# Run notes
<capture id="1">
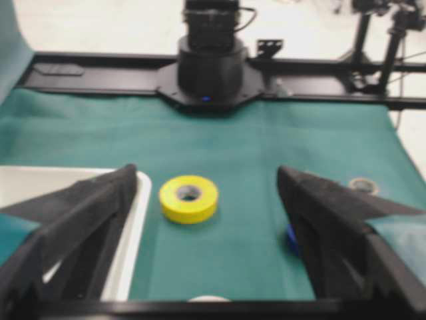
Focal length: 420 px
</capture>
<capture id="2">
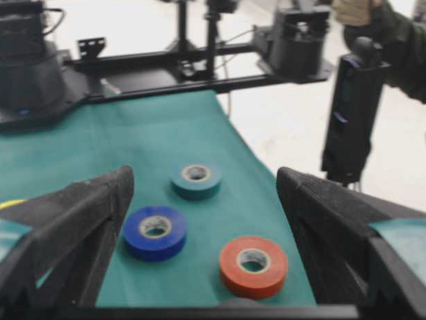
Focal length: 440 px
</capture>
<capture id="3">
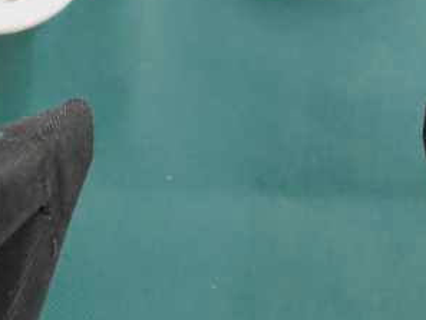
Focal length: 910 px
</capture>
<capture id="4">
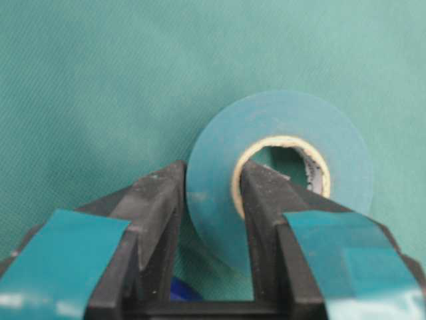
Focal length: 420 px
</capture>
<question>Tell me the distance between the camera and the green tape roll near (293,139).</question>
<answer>14.7 centimetres</answer>
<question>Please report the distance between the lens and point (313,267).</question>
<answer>7.7 centimetres</answer>
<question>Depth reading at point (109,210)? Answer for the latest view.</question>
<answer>10.4 centimetres</answer>
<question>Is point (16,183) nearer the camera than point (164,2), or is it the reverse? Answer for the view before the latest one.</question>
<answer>Point (16,183)</answer>
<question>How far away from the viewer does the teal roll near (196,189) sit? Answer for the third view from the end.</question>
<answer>58.4 centimetres</answer>
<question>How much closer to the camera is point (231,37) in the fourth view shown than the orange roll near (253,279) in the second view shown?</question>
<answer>28.9 centimetres</answer>
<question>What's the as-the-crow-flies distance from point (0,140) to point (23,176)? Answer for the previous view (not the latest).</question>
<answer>0.9 centimetres</answer>
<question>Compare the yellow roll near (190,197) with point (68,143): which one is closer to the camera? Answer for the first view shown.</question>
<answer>The yellow roll near (190,197)</answer>
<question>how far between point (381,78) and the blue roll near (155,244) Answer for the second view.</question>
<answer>29.3 centimetres</answer>
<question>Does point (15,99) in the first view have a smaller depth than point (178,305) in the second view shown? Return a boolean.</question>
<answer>False</answer>
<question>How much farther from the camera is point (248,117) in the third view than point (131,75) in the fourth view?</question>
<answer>16.1 centimetres</answer>
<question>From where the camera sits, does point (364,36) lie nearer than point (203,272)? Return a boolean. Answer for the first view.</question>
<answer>False</answer>
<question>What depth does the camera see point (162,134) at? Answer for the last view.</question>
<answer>17.5 centimetres</answer>
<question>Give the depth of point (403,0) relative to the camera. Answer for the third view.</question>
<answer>34.6 centimetres</answer>
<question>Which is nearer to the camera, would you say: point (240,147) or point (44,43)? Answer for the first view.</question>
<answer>Point (240,147)</answer>
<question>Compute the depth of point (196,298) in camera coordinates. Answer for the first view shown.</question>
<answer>44.4 centimetres</answer>
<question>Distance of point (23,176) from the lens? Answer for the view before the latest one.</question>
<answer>13.3 centimetres</answer>
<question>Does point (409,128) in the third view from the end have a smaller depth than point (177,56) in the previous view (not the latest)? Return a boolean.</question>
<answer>False</answer>
